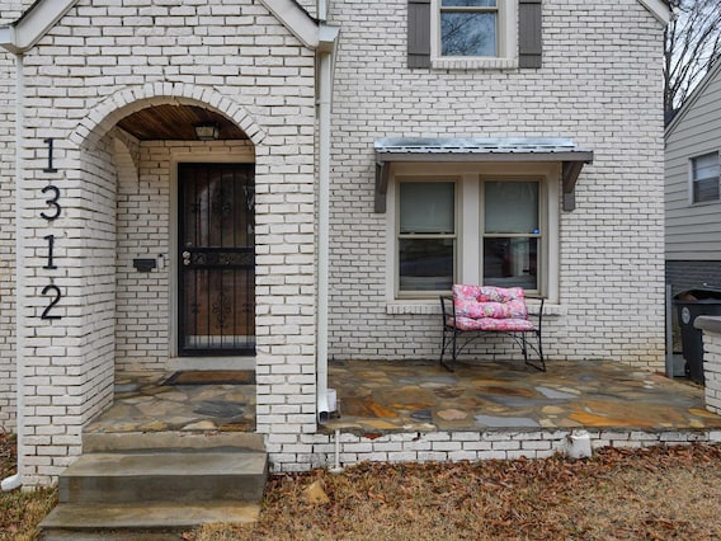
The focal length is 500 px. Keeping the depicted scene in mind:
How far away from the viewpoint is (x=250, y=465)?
3311 millimetres

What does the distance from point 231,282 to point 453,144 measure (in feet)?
9.90

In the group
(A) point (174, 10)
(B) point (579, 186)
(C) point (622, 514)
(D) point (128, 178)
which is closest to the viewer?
(C) point (622, 514)

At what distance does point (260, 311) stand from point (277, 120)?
1346 mm

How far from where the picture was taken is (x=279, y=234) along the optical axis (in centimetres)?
351

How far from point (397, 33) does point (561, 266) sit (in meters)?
3.45

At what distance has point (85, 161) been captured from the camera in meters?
3.52

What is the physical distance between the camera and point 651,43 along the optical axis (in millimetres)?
6195

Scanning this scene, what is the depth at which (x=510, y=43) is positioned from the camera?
6.15 meters

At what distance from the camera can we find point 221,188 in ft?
17.9

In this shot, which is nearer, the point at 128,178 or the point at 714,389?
the point at 714,389

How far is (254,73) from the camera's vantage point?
351 centimetres

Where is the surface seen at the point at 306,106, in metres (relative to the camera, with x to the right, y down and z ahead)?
(-0.38, -1.16, 3.53)

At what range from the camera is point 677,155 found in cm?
1004

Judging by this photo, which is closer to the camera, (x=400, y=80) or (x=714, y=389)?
(x=714, y=389)

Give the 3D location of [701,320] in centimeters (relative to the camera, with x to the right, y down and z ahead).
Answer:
(284, 42, 423)

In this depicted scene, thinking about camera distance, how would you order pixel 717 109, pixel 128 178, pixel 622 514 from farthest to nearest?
pixel 717 109 > pixel 128 178 > pixel 622 514

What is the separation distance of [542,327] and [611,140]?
7.97 ft

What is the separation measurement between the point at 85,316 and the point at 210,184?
7.59 ft

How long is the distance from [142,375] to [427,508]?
337 centimetres

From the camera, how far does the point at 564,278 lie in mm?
6162

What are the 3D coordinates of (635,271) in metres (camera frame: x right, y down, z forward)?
(3.36, 0.01, 6.19)

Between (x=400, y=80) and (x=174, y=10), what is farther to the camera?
(x=400, y=80)
